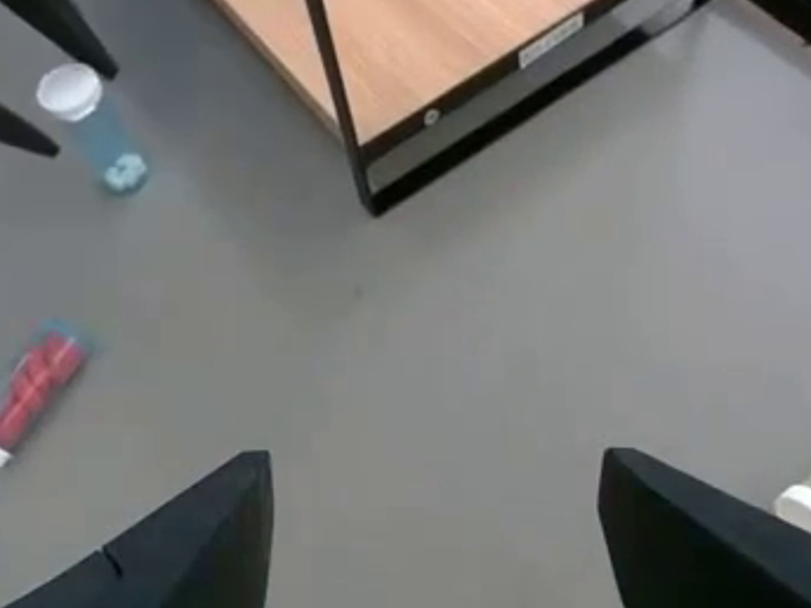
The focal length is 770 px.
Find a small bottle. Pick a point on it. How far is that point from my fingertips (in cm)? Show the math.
Where the fingertips would meet: pixel (456, 492), depth ≈ 10.9 cm
Small bottle: pixel (69, 93), depth ≈ 31.6 cm
Ahead = object depth - fingertip depth = 31.6 - 10.9 = 20.7 cm
Right of the fingertips ≈ -14.0 cm
Down from the fingertips ≈ -13.0 cm
Straight-line distance = √(ahead² + right² + down²) = √(20.7² + (-14.0)² + (-13.0)²) = 28.2 cm
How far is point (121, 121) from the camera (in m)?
0.390
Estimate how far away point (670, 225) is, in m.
0.320
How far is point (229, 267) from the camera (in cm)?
34.2
